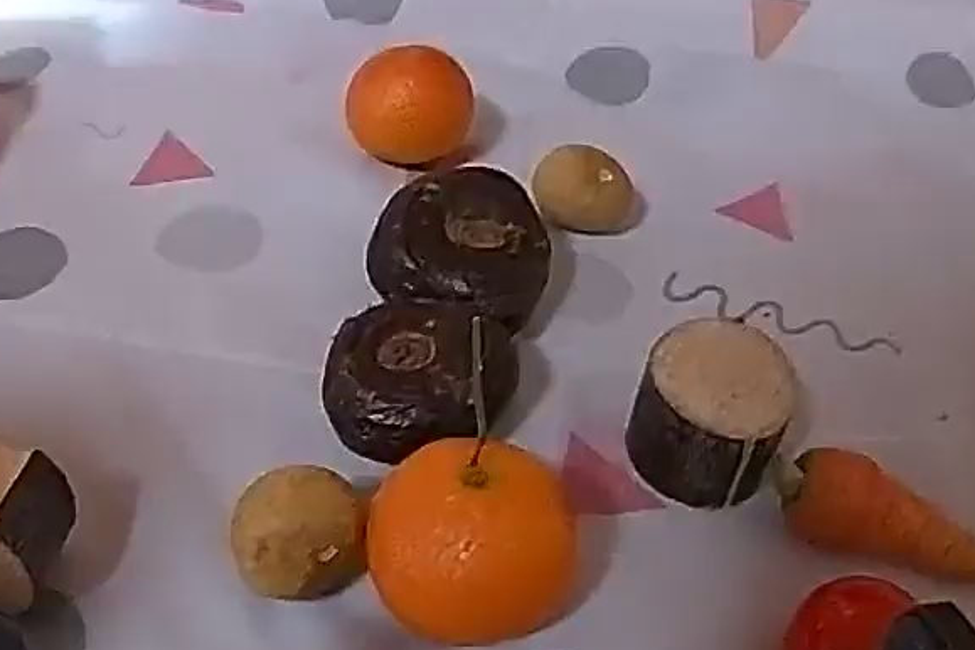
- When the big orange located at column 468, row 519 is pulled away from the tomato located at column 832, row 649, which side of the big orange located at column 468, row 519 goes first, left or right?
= left
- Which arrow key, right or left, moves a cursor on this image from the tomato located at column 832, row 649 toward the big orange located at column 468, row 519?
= left
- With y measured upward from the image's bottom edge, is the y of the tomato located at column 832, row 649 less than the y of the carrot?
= yes
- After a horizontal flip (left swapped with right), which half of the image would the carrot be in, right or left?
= left
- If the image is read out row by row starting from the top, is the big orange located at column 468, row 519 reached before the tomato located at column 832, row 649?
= yes
